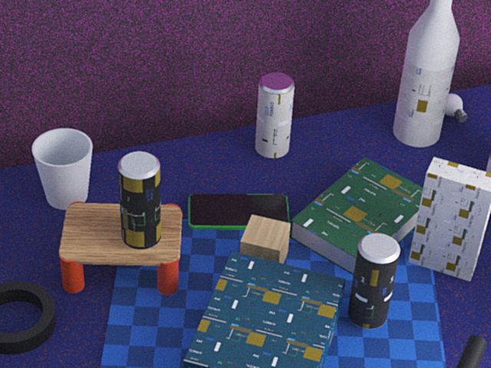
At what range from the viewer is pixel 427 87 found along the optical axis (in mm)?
1624

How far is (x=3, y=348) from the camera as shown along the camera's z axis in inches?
53.25

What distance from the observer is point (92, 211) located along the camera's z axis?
1.471 m

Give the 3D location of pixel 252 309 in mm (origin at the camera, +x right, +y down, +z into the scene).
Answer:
(9, 159, 1353)

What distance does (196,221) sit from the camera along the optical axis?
5.050 ft

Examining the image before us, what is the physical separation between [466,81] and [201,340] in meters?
0.942

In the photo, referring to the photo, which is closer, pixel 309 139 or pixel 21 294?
pixel 21 294

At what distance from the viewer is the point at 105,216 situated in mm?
1464

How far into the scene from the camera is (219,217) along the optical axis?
154.8 centimetres

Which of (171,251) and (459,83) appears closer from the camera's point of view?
(171,251)

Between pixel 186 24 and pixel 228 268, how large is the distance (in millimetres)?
507

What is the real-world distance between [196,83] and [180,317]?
1.770 feet

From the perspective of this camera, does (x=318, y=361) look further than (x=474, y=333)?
No

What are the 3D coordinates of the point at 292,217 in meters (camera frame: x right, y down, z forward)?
(0.070, 0.049, 1.570)

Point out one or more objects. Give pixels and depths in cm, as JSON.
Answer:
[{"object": "cube", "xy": [265, 239], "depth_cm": 145.1}, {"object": "phone", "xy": [234, 210], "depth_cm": 156.0}]

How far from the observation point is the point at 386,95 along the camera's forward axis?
198.5cm

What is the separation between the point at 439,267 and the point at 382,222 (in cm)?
10.2

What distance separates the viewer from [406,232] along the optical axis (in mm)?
1545
